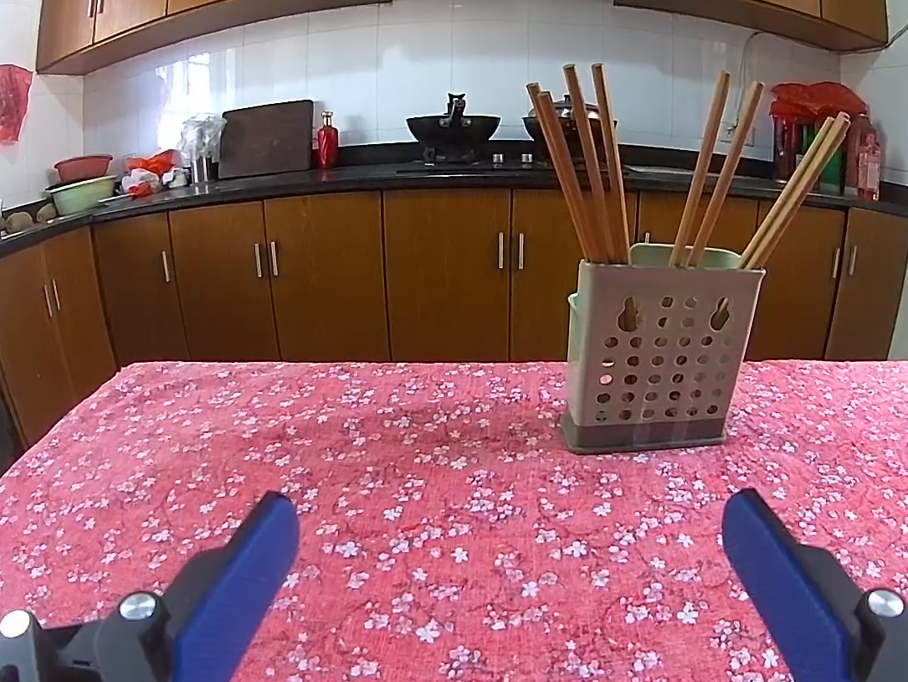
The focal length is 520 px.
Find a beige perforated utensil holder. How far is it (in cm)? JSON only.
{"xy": [657, 339], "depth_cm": 34.0}
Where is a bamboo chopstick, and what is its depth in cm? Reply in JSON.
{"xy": [704, 240], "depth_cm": 30.9}
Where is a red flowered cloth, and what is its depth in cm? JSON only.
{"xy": [513, 660], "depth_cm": 20.5}
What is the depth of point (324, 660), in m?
0.20
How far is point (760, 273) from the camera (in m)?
0.32
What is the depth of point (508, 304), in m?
1.55
